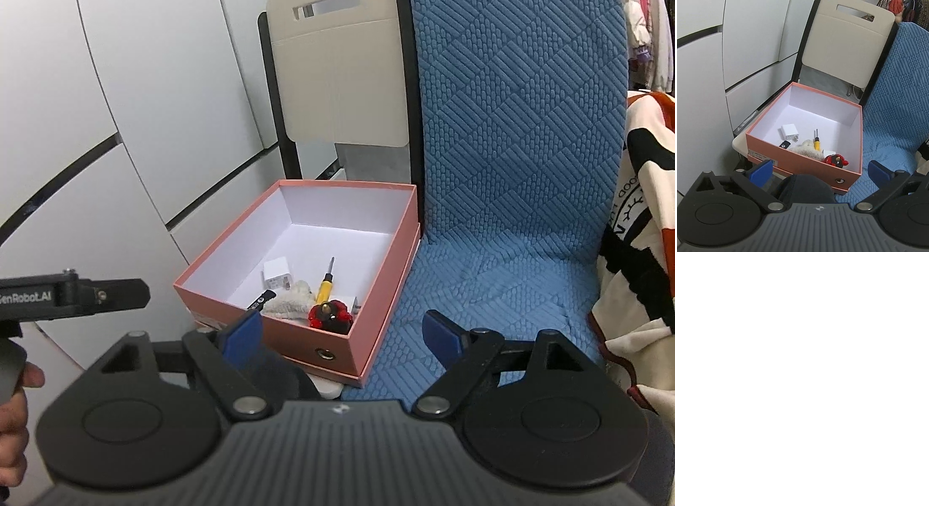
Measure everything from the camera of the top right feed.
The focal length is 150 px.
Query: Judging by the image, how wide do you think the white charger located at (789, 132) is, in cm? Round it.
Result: 5 cm.
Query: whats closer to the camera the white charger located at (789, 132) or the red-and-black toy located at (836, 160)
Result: The red-and-black toy.
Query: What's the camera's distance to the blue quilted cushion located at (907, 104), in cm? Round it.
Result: 55 cm.
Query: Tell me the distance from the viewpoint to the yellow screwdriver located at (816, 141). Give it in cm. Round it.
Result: 53 cm.
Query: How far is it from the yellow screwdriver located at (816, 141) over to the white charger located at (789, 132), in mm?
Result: 100 mm.
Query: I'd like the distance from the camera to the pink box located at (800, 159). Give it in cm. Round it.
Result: 35 cm.
